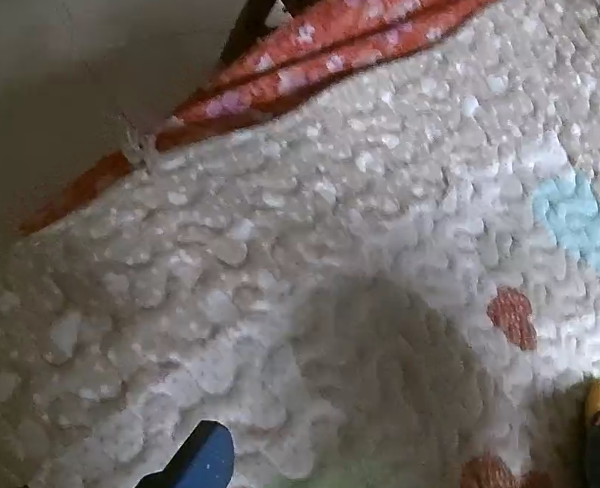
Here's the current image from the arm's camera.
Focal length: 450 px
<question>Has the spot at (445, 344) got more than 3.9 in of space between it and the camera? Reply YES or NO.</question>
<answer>YES</answer>
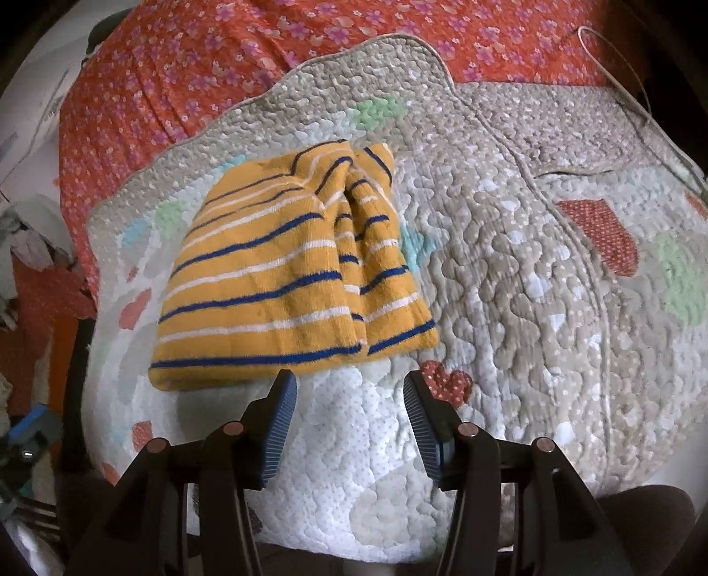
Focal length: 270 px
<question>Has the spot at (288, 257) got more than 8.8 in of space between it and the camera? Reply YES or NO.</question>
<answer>NO</answer>
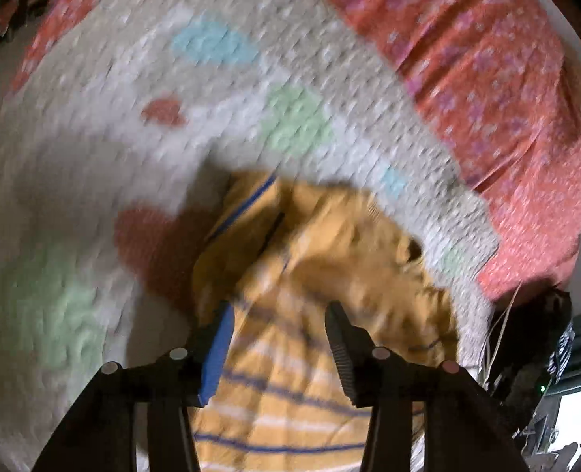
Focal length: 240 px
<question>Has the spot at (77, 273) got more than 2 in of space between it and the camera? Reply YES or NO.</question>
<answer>YES</answer>
